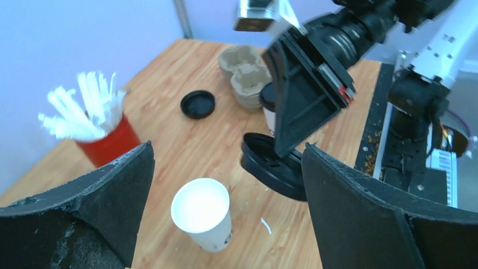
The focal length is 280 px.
- the round black lid near (x=266, y=103) lateral offset from jaws: right 71 mm
- gripper advance to level with the round black lid near (x=266, y=103): 285 mm
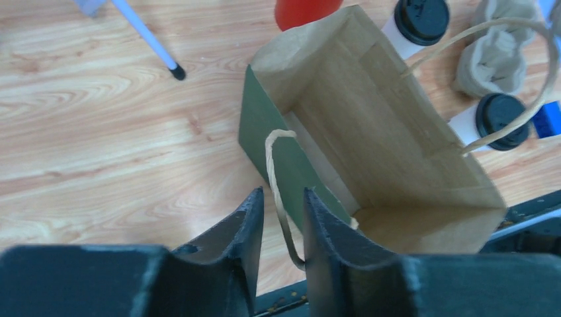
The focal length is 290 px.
- the lid near (x=421, y=16) lateral offset from jaws: right 205 mm
- gripper advance to level with the lid near (x=421, y=16): 358 mm
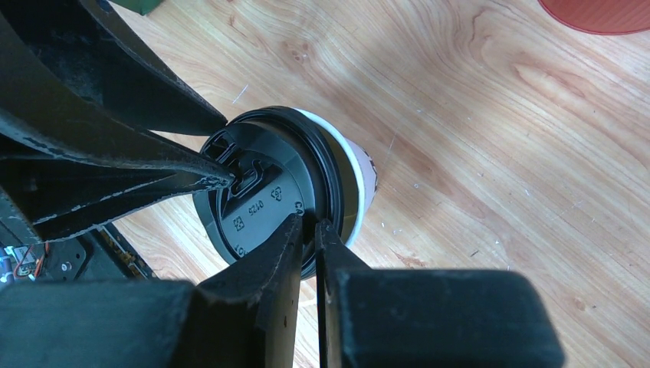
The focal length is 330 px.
- the black lid near (x=271, y=146) lateral offset from jaws: left 17 mm
- gripper advance to level with the black lid near (x=271, y=146): 28 mm
